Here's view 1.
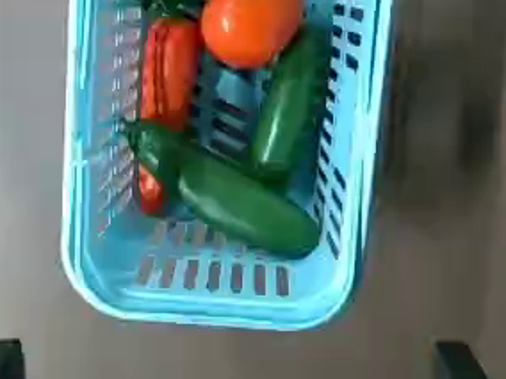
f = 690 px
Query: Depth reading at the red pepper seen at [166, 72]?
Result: 54.1 cm
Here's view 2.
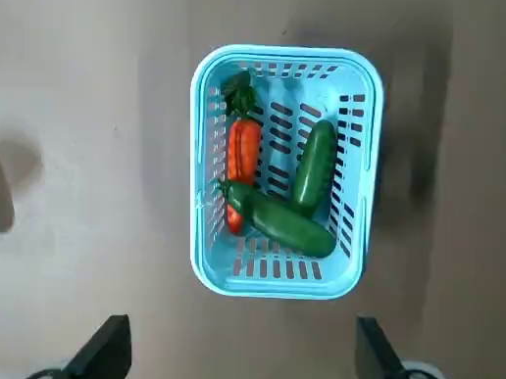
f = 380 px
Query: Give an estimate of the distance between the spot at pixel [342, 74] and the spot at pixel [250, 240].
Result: 26.1 cm
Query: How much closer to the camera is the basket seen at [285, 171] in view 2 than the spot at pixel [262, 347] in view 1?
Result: 9.2 cm
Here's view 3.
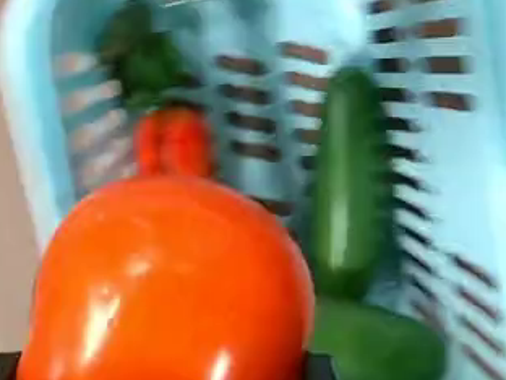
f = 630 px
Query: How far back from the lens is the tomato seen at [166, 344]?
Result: 13.2 cm
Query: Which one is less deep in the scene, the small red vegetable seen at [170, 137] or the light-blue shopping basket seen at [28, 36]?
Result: the light-blue shopping basket
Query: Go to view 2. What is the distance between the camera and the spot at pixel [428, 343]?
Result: 61.3 cm
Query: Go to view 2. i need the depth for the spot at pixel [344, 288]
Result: 42.6 cm
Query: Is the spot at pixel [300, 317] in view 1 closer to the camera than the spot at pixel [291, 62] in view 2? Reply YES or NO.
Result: NO
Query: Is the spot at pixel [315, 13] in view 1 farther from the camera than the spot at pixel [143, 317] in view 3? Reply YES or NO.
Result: YES
